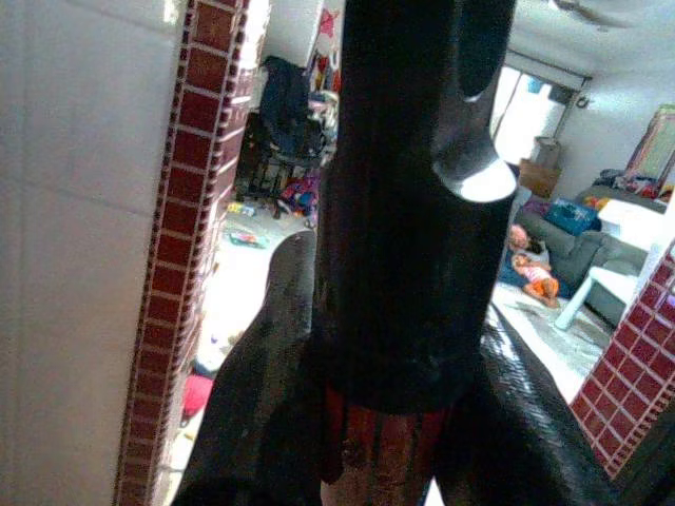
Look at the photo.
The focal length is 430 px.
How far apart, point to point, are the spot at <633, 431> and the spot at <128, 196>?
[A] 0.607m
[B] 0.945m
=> B
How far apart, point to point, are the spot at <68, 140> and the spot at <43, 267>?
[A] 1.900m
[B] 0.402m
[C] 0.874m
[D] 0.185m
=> D
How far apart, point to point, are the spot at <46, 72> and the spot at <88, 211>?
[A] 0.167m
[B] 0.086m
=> A
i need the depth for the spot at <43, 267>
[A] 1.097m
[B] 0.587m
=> B
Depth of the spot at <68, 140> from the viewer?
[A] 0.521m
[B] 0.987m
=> A
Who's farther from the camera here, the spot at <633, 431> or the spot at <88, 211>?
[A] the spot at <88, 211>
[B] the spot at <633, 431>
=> B
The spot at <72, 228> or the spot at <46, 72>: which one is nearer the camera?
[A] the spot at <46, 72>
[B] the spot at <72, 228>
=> A
